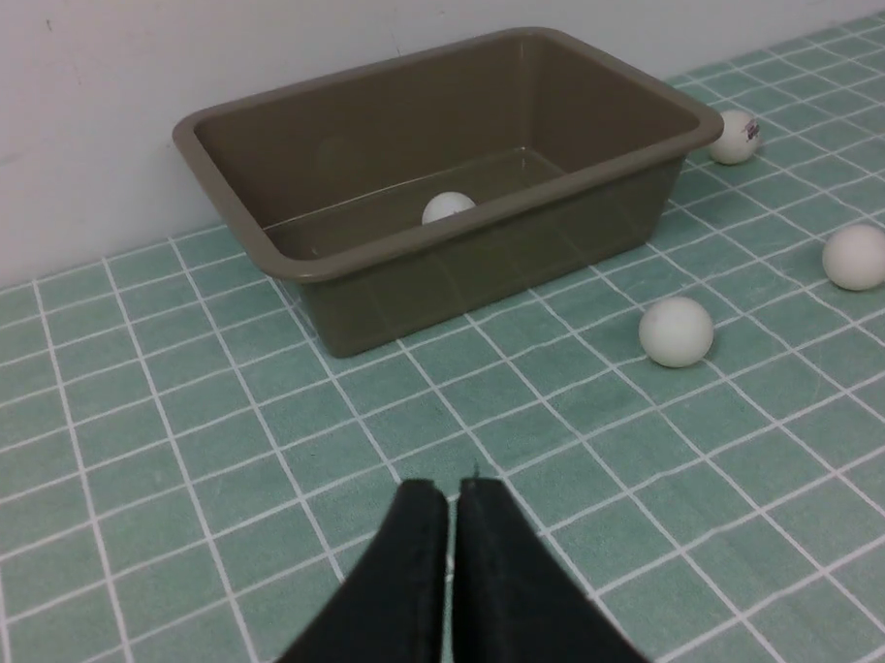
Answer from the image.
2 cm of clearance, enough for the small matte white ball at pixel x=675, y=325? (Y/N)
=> N
